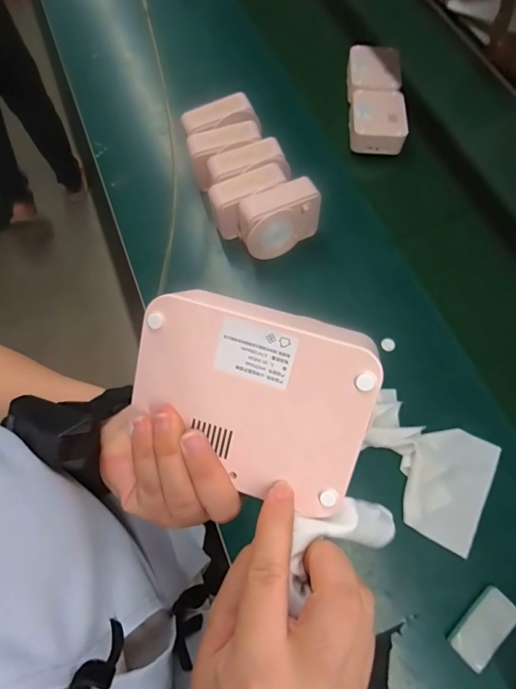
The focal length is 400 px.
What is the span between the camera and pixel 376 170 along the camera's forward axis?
2.602 ft

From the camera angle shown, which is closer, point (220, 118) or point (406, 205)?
point (220, 118)

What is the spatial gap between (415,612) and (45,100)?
1.606 meters

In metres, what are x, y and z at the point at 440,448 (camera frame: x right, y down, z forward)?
(0.257, 0.146, 0.570)

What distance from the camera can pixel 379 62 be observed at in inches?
30.49

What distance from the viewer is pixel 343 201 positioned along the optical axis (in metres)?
0.804

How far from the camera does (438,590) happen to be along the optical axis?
0.517m

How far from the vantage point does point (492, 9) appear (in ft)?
2.653

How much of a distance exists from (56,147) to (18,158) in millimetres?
140

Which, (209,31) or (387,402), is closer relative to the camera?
(387,402)

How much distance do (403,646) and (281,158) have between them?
711 millimetres

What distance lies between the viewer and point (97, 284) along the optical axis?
5.333 feet

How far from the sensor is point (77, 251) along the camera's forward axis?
1608mm

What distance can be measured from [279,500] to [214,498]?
36 millimetres

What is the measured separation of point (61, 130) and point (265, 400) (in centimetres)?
154.9

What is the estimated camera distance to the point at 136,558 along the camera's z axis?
257mm

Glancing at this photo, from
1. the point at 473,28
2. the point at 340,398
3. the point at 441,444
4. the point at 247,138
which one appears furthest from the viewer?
the point at 473,28

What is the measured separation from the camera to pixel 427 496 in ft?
1.797

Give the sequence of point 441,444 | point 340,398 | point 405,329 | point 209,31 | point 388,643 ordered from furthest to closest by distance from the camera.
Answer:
point 209,31 > point 405,329 > point 441,444 > point 388,643 > point 340,398

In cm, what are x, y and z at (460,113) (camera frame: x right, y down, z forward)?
(44.3, -50.5, 88.5)

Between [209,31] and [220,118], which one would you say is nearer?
[220,118]

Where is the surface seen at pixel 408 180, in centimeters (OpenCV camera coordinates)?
(28.7, -31.1, 77.0)

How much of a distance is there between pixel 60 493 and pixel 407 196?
2.455ft
